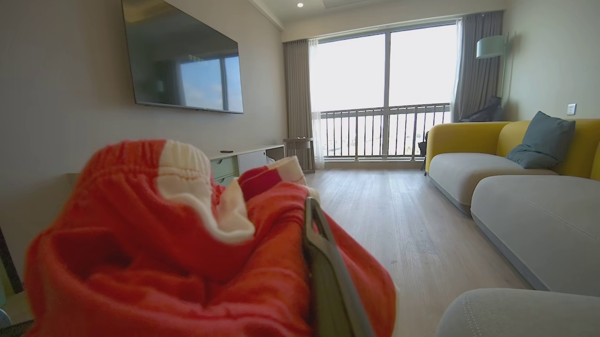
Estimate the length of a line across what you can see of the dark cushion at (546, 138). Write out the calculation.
Physical size ≈ 34.8 cm
Opposite edges: (529, 168), (558, 118)
Size in the image = √((558 − 529)² + (168 − 118)²) = 58 px
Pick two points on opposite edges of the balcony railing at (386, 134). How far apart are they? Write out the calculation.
Physical size ≈ 79.5 cm
Opposite edges: (384, 108), (388, 159)
Size in the image = √((388 − 384)² + (159 − 108)²) = 51 px
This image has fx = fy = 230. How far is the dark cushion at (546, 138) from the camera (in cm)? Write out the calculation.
Distance = focal length × physical size / size in the image = 230 × 34.8 / 58 = 138.0 cm
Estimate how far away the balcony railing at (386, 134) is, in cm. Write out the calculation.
Distance = focal length × physical size / size in the image = 230 × 79.5 / 51 = 358.5 cm
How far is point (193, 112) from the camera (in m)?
1.99
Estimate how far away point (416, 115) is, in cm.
337.8
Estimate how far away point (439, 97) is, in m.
3.27
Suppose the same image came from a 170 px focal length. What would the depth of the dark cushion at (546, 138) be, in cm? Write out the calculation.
Distance = focal length × physical size / size in the image = 170 × 34.8 / 58 = 102.0 cm
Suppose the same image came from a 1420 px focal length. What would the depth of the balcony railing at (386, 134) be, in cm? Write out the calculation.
Distance = focal length × physical size / size in the image = 1420 × 79.5 / 51 = 2213.5 cm
